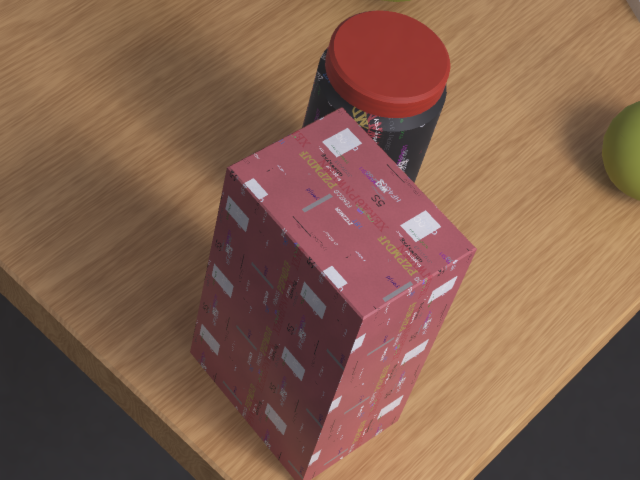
which nearer the box at (324,291) or the spot at pixel (206,359): the box at (324,291)
the spot at pixel (341,112) distance from viewpoint: 661 millimetres
the spot at pixel (202,234) distance to camera: 806 millimetres
less depth (the spot at pixel (399,362) vs the spot at pixel (183,479)): the spot at pixel (399,362)
camera range to the spot at pixel (257,86): 876 millimetres
the spot at pixel (302,271) camera depth: 621 millimetres
